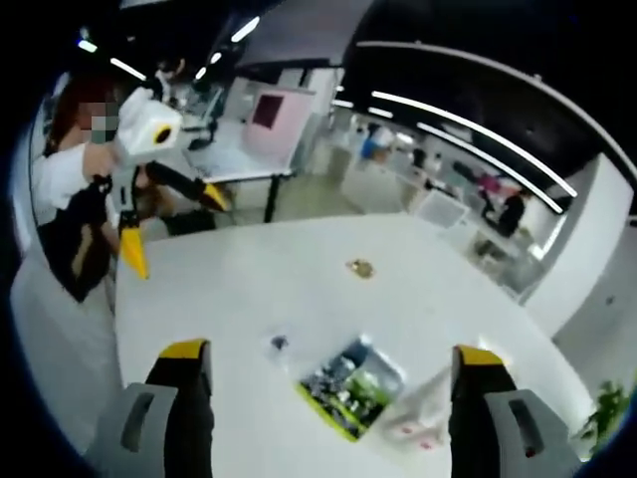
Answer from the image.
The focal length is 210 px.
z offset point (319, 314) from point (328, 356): 67 mm.
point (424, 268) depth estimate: 643 mm.
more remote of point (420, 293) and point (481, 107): Point (481, 107).
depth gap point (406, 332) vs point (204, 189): 139 mm.
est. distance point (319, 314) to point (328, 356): 86 mm.
